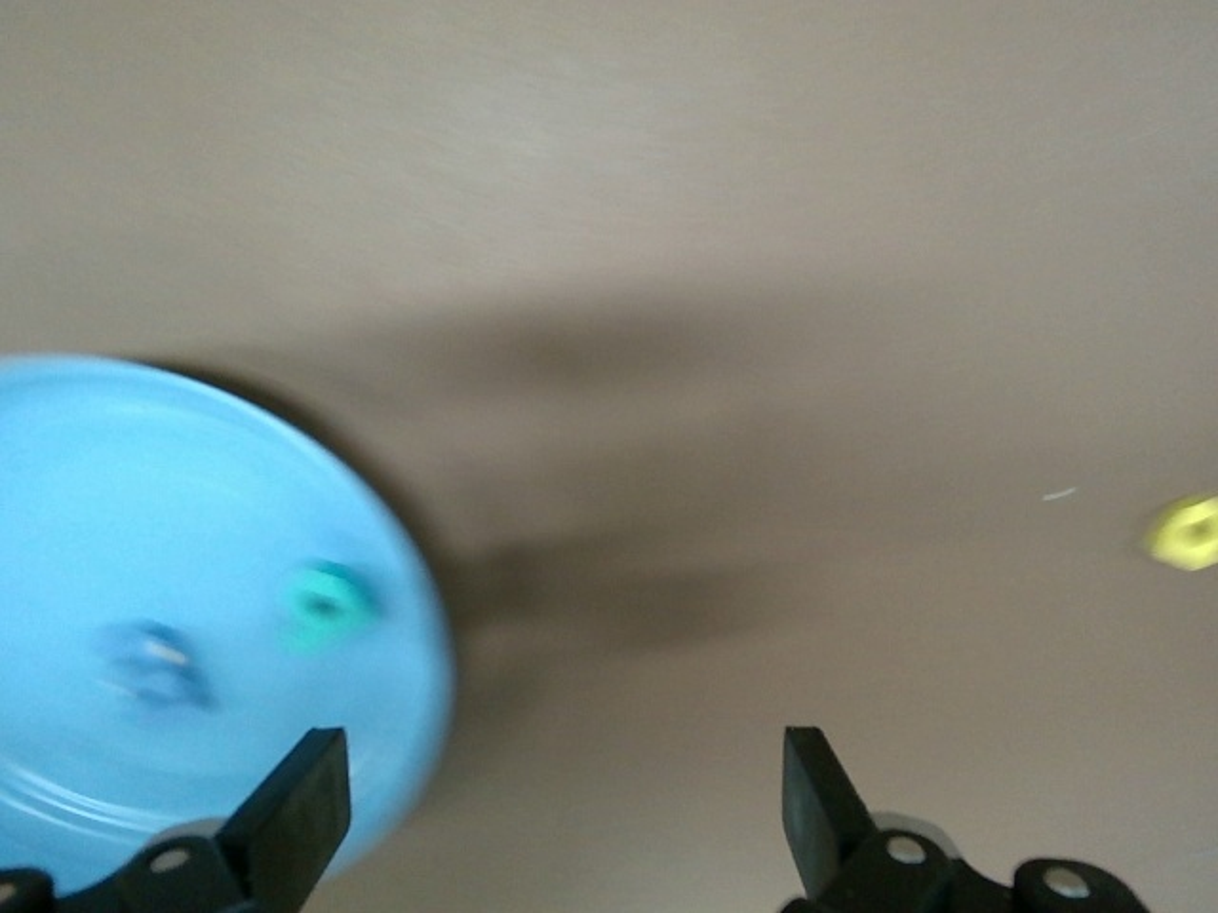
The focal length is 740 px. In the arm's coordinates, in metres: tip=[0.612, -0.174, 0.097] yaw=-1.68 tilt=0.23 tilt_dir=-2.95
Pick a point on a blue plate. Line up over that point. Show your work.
Blue plate: at (214, 594)
Going straight down, the gripper lands at: (564, 549)
Error right in the image ≈ -0.119 m
Error up in the image ≈ -0.006 m
Image right, in the arm's axes = (cos(yaw), sin(yaw)) = (cos(-1.68), sin(-1.68)) = (-0.109, -0.994)
Image up, in the arm's axes = (-sin(yaw), cos(yaw)) = (0.994, -0.109)
Move = error right × image right + error up × image up = -0.119 × (-0.109, -0.994) + (-0.006) × (0.994, -0.109) = (0.007, 0.119) m
New position = tip + move = (0.612, -0.174) + (0.007, 0.119) = (0.619, -0.055) m
Length of the move = √(0.007² + 0.119²) = 0.119 m
Already lined up (within 0.02 m)? 0.119 ≥ 0.02, so no
